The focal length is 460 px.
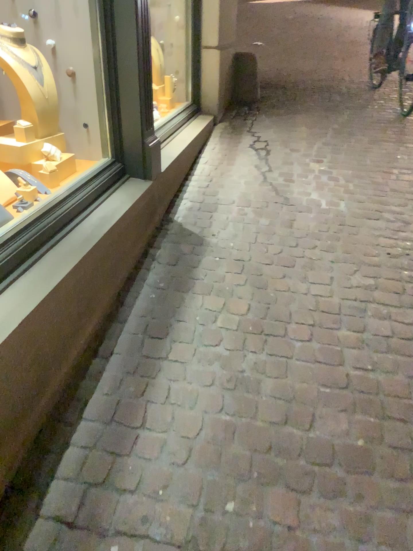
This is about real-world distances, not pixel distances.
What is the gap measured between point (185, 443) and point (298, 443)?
0.35m

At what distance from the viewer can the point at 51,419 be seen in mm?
1491

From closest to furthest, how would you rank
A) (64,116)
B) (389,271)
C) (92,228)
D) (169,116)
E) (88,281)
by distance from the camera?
1. (88,281)
2. (92,228)
3. (389,271)
4. (64,116)
5. (169,116)

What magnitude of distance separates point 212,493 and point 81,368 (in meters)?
0.68

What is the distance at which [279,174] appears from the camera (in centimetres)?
321

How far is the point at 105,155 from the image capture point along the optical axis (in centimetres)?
235

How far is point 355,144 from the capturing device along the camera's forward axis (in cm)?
378

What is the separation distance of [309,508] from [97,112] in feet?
6.49

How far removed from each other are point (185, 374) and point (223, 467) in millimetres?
389

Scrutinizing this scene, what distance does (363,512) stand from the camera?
1.25 meters

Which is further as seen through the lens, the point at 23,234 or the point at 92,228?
the point at 92,228

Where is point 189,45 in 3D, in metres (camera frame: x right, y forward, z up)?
(-0.14, 3.91, 1.92)

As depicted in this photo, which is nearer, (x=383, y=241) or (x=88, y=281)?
(x=88, y=281)

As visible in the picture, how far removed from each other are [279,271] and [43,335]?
1177 millimetres

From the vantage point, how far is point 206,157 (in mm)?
3441

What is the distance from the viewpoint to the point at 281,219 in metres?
2.65

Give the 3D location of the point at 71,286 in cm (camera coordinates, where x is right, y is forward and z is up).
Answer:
(-47, 158, -6)

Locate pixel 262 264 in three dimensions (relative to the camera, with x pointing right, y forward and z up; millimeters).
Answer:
(280, 2246, 23)

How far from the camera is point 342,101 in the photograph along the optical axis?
16.3 ft

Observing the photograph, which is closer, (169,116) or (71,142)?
(71,142)

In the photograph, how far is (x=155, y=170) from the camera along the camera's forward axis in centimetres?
246

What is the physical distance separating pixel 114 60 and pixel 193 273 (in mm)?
1077

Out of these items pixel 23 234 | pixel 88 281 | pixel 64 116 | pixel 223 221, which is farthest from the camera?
pixel 223 221
